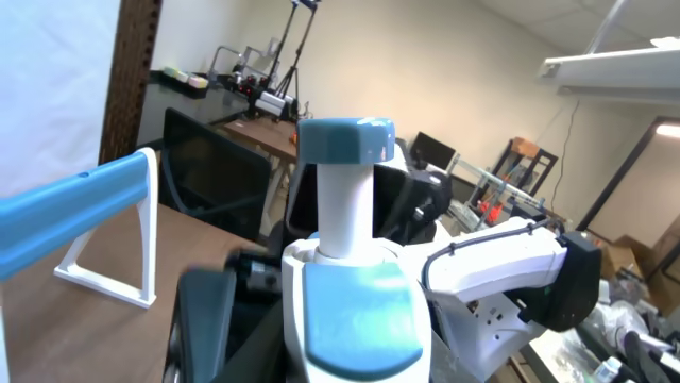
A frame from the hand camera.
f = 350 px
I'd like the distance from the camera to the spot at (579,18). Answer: The photo places the spot at (579,18) at a depth of 3.19m.
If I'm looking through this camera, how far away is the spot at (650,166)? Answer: The camera depth at the spot at (650,166) is 3.67m.
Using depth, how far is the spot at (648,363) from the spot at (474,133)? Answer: As the crow flies, the spot at (648,363) to the spot at (474,133) is 2.99m.
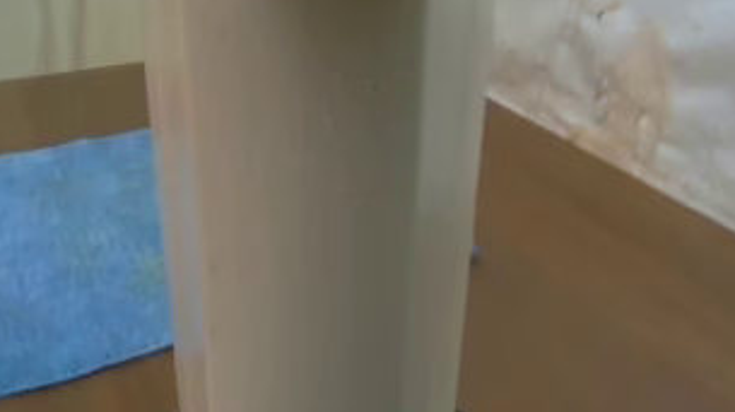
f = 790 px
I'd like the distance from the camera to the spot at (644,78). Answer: The photo places the spot at (644,78) at a depth of 0.62m.
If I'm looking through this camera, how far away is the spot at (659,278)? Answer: The camera depth at the spot at (659,278) is 0.52m.
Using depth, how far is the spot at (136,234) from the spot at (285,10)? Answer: As the crow flies, the spot at (136,234) to the spot at (285,10) is 0.50m.
